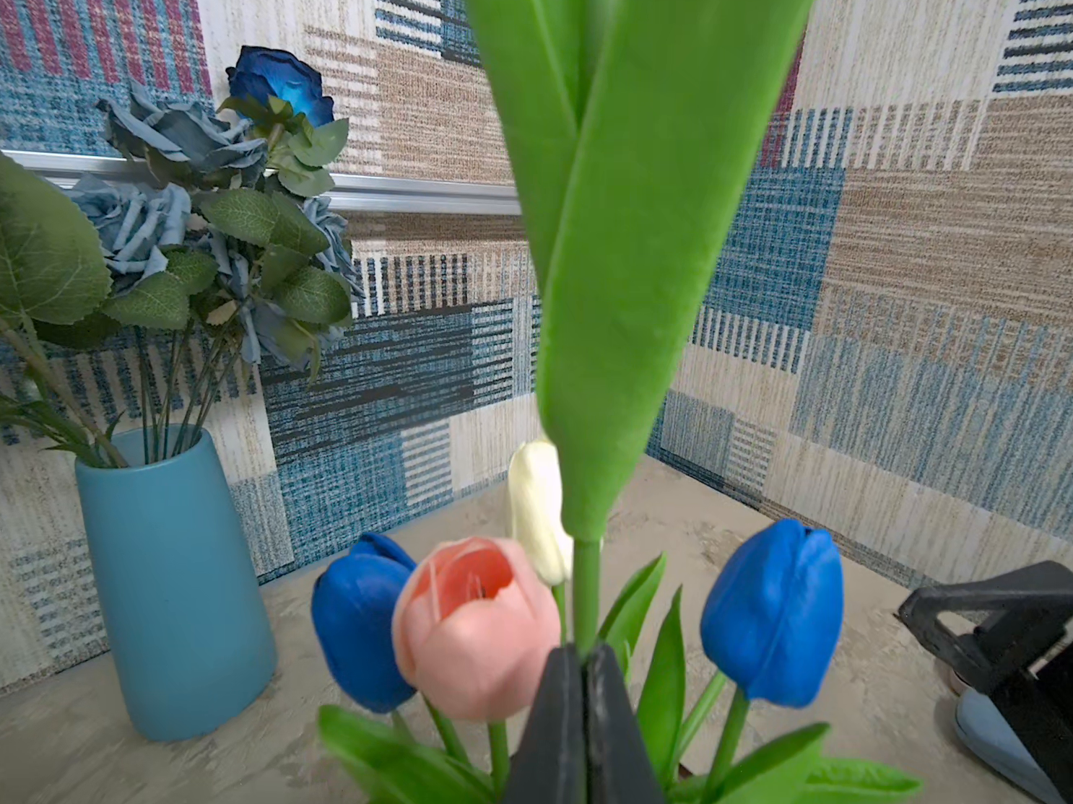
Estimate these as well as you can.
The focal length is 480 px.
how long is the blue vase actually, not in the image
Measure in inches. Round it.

9

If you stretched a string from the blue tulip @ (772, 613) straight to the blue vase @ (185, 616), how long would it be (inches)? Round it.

16

